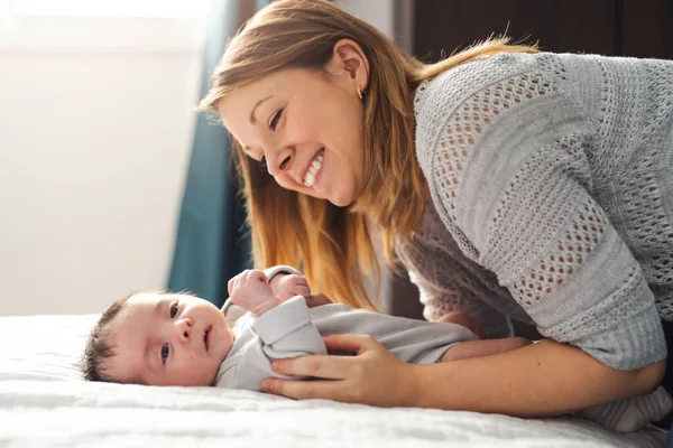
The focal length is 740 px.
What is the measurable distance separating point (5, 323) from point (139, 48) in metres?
1.26

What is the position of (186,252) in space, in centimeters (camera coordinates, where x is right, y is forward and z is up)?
(-48, 236, -9)

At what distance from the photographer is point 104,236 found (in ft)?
8.15

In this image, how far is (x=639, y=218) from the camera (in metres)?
1.06

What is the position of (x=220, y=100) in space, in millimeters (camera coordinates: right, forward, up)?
(-207, 1318, 221)

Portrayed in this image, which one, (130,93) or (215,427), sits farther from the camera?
(130,93)

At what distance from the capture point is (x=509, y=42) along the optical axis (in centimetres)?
191

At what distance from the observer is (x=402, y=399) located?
100cm

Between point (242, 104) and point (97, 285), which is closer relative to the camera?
point (242, 104)

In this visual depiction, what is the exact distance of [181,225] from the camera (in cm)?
235

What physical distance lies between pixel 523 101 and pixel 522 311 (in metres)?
0.58

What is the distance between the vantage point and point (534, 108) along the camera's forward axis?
1008 mm

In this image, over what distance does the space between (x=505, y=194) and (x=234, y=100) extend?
0.53 m

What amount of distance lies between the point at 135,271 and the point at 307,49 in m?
1.46

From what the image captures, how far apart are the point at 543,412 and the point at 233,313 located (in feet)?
2.04

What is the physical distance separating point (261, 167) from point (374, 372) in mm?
692

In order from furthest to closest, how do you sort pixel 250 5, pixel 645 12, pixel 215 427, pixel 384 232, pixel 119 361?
pixel 250 5, pixel 645 12, pixel 384 232, pixel 119 361, pixel 215 427

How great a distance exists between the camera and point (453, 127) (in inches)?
40.0

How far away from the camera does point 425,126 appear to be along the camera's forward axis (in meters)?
1.08

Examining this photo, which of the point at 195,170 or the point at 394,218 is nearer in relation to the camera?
the point at 394,218

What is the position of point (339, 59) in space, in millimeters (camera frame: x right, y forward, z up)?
(5, 1275, 284)

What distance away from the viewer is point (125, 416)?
0.87 metres

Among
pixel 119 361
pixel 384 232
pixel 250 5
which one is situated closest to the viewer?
pixel 119 361
